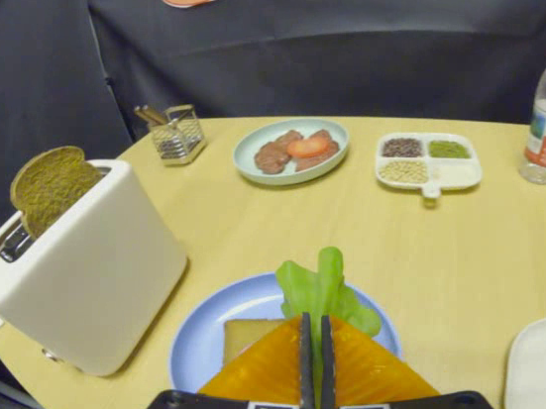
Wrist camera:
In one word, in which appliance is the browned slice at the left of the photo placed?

Toaster

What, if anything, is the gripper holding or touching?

A green lettuce leaf

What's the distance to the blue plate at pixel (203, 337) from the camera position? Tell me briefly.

The blue plate at pixel (203, 337) has a depth from the camera of 28.2cm.

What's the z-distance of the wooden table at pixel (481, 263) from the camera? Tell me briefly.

The wooden table at pixel (481, 263) appears at a camera distance of 28.6cm.

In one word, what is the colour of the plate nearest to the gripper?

Blue

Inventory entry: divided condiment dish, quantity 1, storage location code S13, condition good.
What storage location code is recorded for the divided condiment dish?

The recorded storage location code is S13.

